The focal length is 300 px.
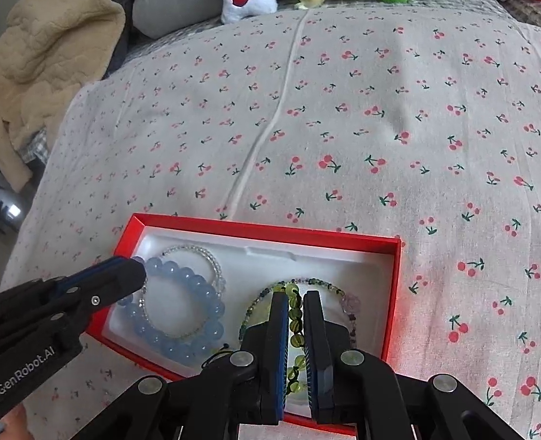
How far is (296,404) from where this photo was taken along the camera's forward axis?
119mm

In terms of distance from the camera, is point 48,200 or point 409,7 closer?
point 409,7

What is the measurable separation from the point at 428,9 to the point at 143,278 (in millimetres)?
428

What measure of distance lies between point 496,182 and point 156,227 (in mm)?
250

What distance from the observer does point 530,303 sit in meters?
0.127

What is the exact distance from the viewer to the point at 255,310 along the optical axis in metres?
0.157

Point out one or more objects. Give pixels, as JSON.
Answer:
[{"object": "blue round-bead bracelet", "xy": [179, 310]}]

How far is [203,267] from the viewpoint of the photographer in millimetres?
180

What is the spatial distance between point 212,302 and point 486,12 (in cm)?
54.4

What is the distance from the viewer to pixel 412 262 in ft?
0.572

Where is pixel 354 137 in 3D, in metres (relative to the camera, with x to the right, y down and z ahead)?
(0.068, -0.068, 0.232)

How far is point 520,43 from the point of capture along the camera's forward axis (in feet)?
0.678

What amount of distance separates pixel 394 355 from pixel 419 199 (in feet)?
0.342

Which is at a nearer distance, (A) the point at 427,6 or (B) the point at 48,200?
(A) the point at 427,6

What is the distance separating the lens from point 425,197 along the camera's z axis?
0.184 m

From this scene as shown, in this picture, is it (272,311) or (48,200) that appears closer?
(272,311)

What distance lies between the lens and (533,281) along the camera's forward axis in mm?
132

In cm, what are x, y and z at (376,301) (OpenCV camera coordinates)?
(5.1, 4.0, 13.5)
